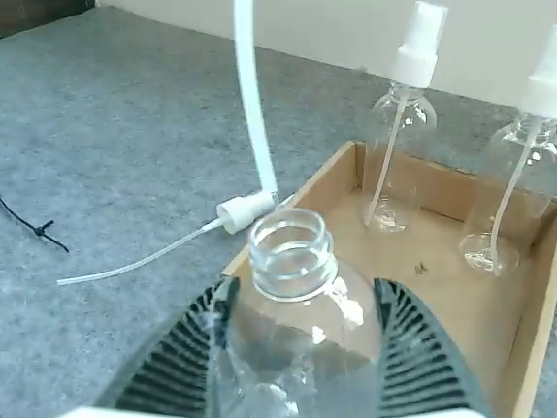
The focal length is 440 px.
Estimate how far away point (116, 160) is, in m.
0.377
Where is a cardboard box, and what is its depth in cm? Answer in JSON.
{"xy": [497, 319], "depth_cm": 25.5}
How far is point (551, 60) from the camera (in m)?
0.207
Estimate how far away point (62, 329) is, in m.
0.252
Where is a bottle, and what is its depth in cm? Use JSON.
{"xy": [402, 124], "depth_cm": 25.7}
